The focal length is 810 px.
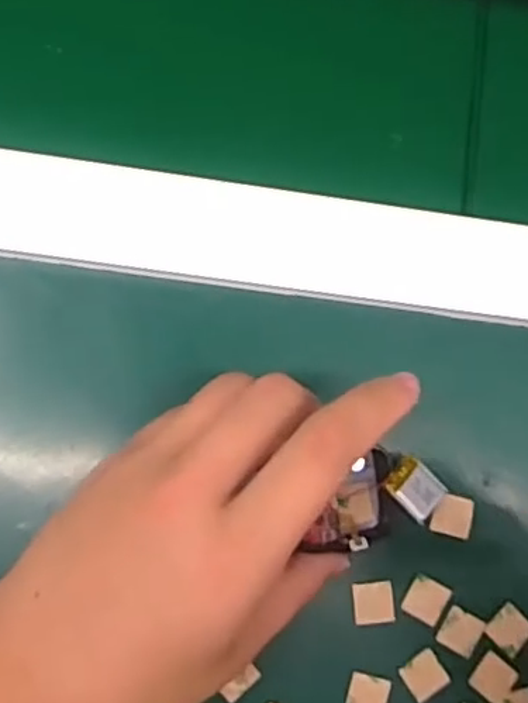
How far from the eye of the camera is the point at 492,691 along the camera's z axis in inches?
12.60

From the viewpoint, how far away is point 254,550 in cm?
23.4

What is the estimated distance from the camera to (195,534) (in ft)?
0.776

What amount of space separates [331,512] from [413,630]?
61 millimetres

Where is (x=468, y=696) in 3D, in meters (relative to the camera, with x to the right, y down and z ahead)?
(0.080, 0.135, 0.318)

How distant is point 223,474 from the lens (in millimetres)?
244

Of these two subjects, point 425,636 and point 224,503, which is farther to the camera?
point 425,636

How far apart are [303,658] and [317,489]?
10.8 cm

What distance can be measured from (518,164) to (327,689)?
0.748 feet

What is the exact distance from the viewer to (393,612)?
1.037ft

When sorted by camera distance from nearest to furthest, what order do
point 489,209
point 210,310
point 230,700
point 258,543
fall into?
point 258,543 → point 230,700 → point 489,209 → point 210,310

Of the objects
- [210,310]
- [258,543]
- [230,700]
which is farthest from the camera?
[210,310]

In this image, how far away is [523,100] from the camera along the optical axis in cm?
37.1

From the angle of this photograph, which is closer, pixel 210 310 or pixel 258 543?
pixel 258 543

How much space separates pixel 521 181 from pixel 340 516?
16.0cm

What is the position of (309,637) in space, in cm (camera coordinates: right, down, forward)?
(1.7, 11.0, 31.1)

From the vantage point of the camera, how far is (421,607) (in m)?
0.318

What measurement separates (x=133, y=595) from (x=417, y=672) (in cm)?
13.8

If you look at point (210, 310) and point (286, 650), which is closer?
point (286, 650)

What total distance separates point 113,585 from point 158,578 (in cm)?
1.4

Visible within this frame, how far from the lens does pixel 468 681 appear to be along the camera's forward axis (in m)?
0.318

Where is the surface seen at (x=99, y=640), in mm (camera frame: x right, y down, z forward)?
(-49, 85, 236)

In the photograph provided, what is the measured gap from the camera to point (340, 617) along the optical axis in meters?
0.313
